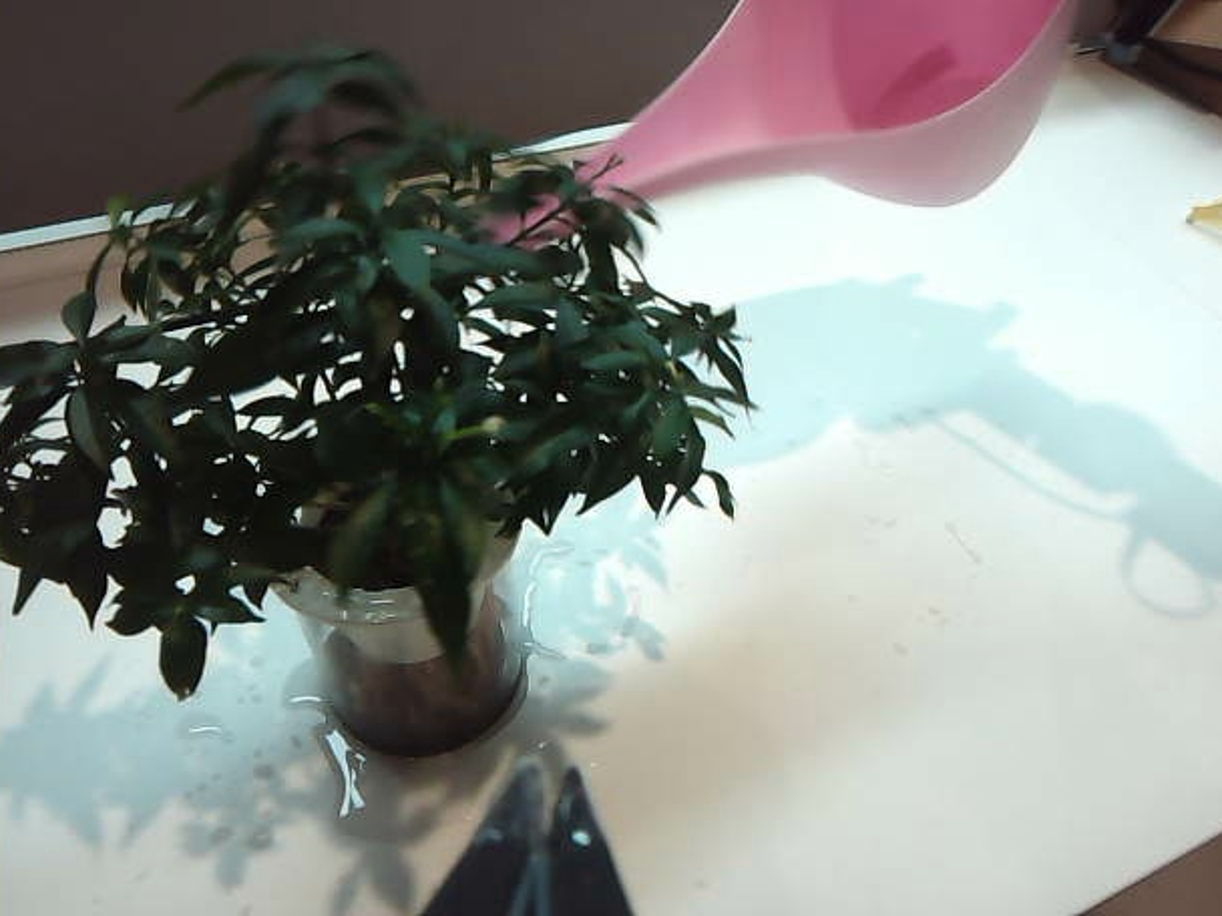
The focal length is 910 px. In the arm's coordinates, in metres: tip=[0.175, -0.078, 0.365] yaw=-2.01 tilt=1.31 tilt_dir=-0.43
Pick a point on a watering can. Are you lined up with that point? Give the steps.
Watering can: pixel (865, 73)
Going straight down, the gripper lands: below the picture
Error right in the picture: about 0.108 m
Error up in the picture: about 0.391 m
Picture right, in the arm's axes = (cos(yaw), sin(yaw)) = (cos(-2.01), sin(-2.01)) = (-0.425, -0.905)
Picture up, in the arm's axes = (-sin(yaw), cos(yaw)) = (0.905, -0.425)
Move = error right * picture right + error up * picture up = 0.108 * (-0.425, -0.905) + 0.391 * (0.905, -0.425) = (0.308, -0.264) m
Target = tip + move = (0.175, -0.078) + (0.308, -0.264) = (0.483, -0.342) m
Distance to move = sqrt(0.308^2 + (-0.264)^2) = 0.406 m
Lined up (within 0.02 m)? 0.406 >= 0.02, so no
